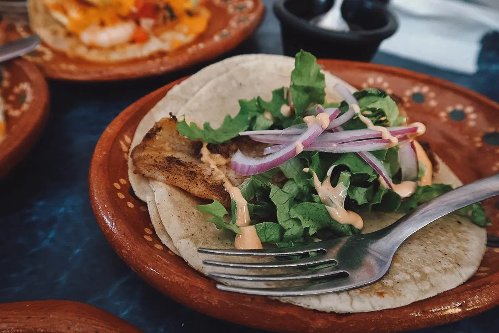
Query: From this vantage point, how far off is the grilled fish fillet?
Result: The depth is 18.1 centimetres.
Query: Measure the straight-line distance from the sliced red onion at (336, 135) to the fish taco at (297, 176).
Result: ~2.1 centimetres
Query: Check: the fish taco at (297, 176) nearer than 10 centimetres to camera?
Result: no
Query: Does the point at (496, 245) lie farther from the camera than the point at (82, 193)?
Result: no
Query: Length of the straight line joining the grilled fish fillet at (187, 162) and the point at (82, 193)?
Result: Somewhere around 5.7 centimetres.
